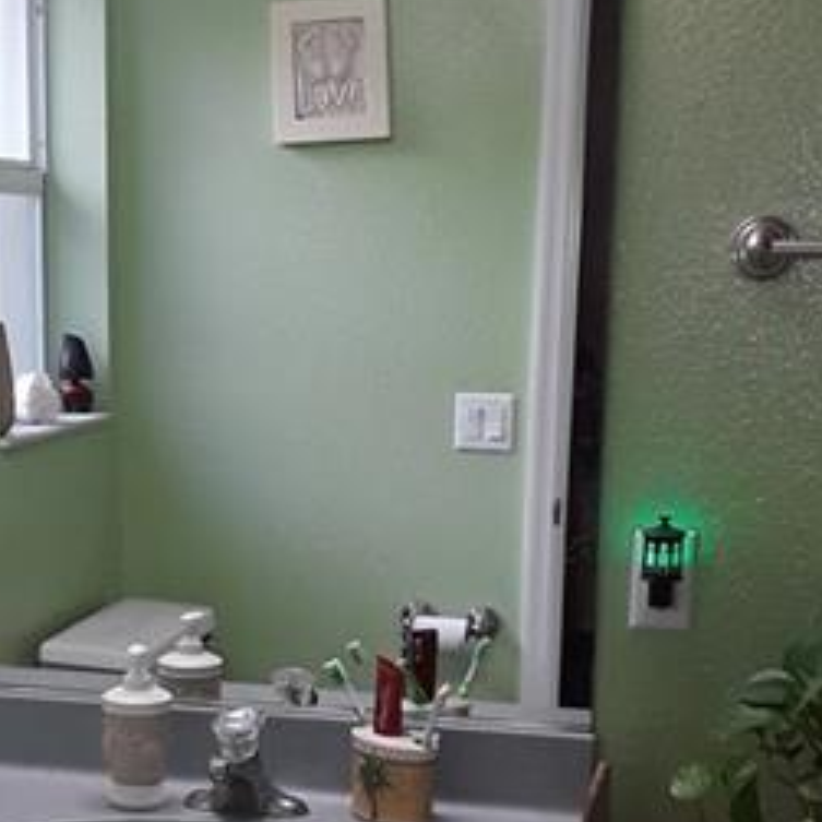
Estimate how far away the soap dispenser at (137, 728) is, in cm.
241.6
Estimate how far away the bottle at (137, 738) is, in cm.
241.6
